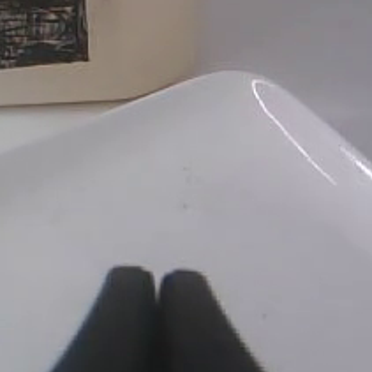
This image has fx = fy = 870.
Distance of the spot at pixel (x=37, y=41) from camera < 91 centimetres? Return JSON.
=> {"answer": true}
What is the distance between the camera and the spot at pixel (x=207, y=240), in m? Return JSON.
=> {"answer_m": 0.349}
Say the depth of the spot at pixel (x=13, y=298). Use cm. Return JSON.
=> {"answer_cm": 33.0}
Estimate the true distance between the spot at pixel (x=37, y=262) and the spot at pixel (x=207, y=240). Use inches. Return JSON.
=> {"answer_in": 2.6}
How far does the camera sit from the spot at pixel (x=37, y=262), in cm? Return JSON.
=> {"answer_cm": 34.3}
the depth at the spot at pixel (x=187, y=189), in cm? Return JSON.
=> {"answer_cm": 37.1}
